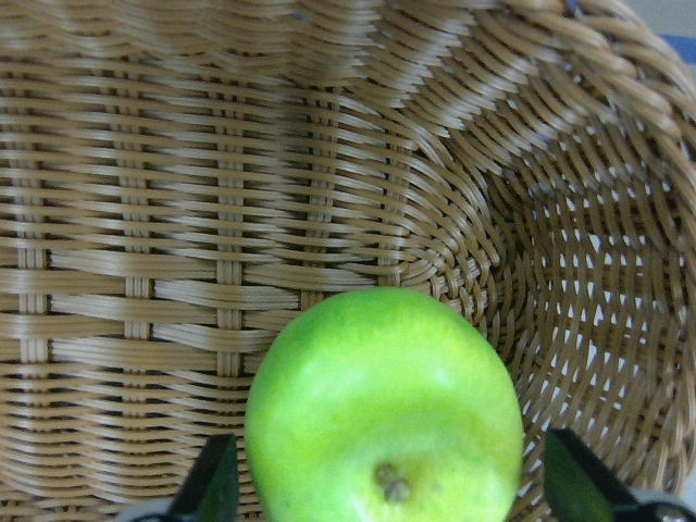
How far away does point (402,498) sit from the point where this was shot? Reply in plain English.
It's roughly 13.5 centimetres from the lens.
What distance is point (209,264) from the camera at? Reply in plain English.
Approximately 18.4 centimetres.
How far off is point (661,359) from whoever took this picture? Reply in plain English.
About 16.6 centimetres.
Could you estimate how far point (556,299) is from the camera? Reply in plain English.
About 19.7 centimetres from the camera.
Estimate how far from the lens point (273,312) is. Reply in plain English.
Around 19.1 centimetres.
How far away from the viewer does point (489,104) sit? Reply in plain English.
I'd say 16.3 centimetres.
